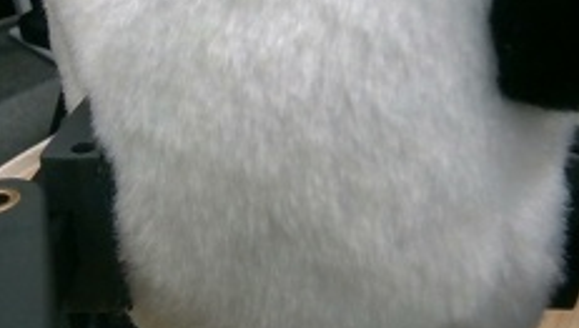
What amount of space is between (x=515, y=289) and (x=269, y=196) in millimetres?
35

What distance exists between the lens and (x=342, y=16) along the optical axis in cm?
6.3

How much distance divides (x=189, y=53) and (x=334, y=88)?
0.060ft

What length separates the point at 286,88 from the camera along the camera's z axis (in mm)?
64

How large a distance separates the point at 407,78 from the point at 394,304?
1.14 inches

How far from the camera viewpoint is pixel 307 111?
0.213 feet

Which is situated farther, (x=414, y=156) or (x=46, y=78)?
(x=46, y=78)

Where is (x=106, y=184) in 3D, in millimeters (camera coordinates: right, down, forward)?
(-26, 3, 76)

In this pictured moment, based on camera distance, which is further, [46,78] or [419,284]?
[46,78]

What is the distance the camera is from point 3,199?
0.075 m

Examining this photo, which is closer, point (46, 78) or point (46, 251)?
point (46, 251)

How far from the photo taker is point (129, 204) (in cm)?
7.5

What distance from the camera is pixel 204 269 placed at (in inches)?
2.93

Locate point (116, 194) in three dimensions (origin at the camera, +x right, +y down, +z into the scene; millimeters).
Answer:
(-24, 4, 76)

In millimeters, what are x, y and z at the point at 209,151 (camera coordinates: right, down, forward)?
(-10, -2, 68)

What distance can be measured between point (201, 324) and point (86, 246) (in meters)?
0.020

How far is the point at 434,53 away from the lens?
0.064 metres

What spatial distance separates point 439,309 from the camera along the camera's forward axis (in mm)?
72

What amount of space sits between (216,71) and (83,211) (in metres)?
0.030

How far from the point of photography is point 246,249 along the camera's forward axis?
0.072 m
